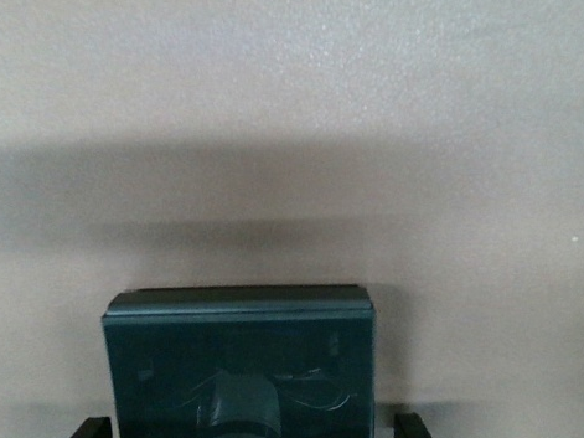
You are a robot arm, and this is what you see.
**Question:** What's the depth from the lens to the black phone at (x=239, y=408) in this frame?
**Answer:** 12.6 centimetres

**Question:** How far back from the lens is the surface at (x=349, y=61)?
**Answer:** 12.4 centimetres

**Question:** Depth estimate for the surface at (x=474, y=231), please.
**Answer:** 13.3 centimetres

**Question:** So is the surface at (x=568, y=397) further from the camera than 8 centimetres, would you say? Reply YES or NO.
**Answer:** YES

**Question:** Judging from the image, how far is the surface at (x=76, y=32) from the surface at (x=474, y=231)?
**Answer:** 11.7 centimetres

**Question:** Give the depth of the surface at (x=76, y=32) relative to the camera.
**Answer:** 12.3 centimetres

